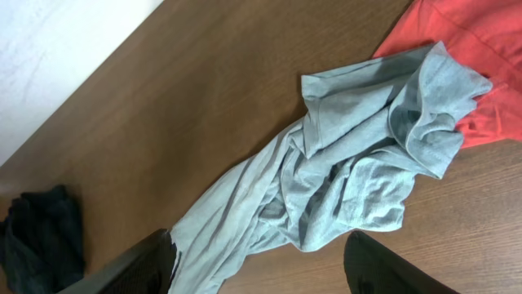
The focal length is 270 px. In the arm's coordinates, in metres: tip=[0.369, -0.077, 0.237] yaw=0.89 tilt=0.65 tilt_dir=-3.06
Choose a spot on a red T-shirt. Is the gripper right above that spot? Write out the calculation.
Red T-shirt: at (475, 24)
Spot straight below the gripper: (354, 181)
Error right in the image ~ 0.113 m
Error up in the image ~ 0.159 m
Image right, in the arm's axes = (cos(yaw), sin(yaw)) = (cos(0.89), sin(0.89)) = (0.629, 0.777)
Image up, in the arm's axes = (-sin(yaw), cos(yaw)) = (-0.777, 0.629)
Move = error right * image right + error up * image up = 0.113 * (0.629, 0.777) + 0.159 * (-0.777, 0.629) = (-0.052, 0.188) m
Goal = tip + move = (0.369, -0.077) + (-0.052, 0.188) = (0.317, 0.111) m
Length of the move = sqrt((-0.052)**2 + 0.188**2) = 0.195 m
Lined up (within 0.02 m)? 0.195 >= 0.02, so no
